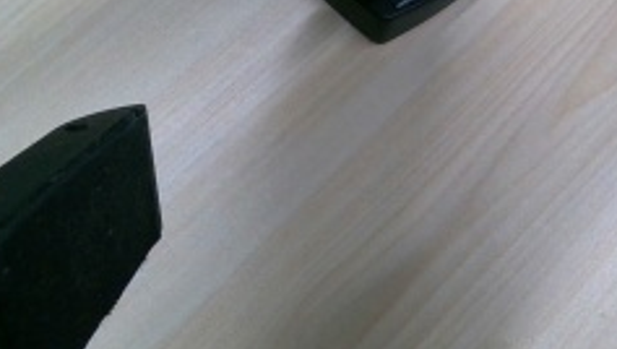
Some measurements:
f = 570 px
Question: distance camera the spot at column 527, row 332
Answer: 15.9 cm.

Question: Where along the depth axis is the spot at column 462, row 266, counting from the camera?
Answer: 16.5 cm.

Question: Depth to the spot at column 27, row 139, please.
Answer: 18.4 cm.

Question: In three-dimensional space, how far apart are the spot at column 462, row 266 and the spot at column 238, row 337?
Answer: 6.6 cm.

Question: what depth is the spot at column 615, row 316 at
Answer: 15.8 cm.

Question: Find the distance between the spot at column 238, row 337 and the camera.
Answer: 16.5 cm.

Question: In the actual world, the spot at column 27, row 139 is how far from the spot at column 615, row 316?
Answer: 18.3 cm.

